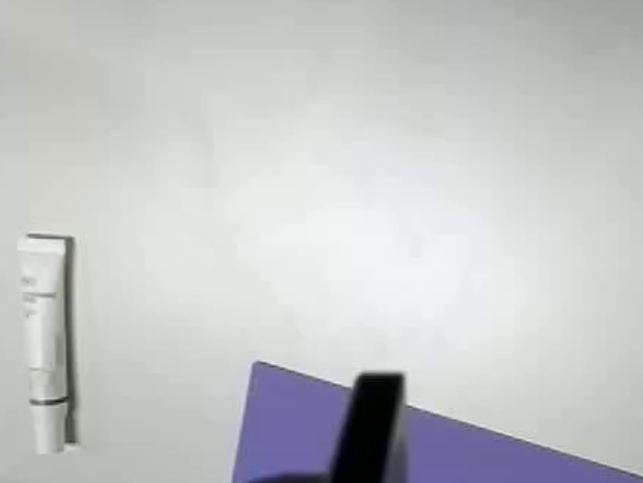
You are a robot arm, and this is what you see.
Relative to the camera, is point x=20, y=327 nearer than point x=522, y=285? (Y/N)
N
I want to know how far point x=142, y=226 is from the camera.
698 millimetres
Distance of point x=454, y=412 from the lens?
642 millimetres
What's the distance from my viewpoint to point x=442, y=356?
639 millimetres
Identify whichever of point x=26, y=347 and point x=473, y=224 lies farther from the camera.
Point x=26, y=347
how far apart point x=454, y=412 and point x=26, y=347
294 millimetres
